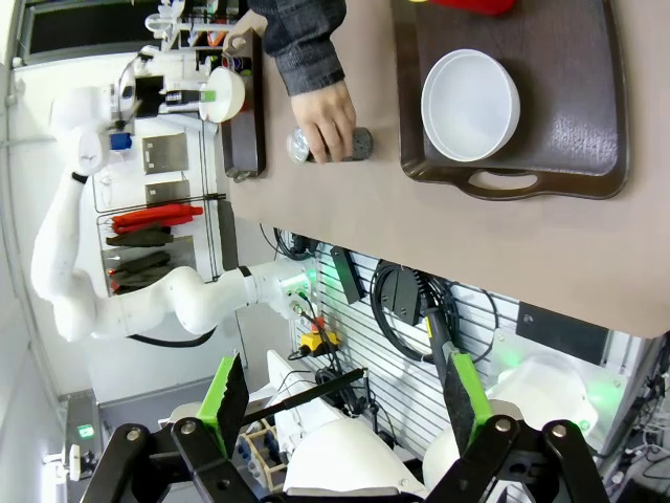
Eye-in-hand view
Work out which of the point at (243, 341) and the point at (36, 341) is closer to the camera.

The point at (36, 341).

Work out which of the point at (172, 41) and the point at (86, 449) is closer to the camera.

The point at (172, 41).

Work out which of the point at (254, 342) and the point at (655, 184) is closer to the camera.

The point at (655, 184).

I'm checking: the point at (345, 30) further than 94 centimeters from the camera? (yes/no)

No.

